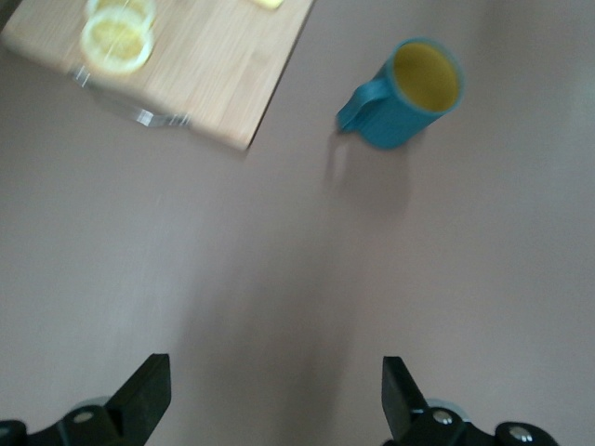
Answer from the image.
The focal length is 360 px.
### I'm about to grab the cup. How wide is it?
about 7.2 cm

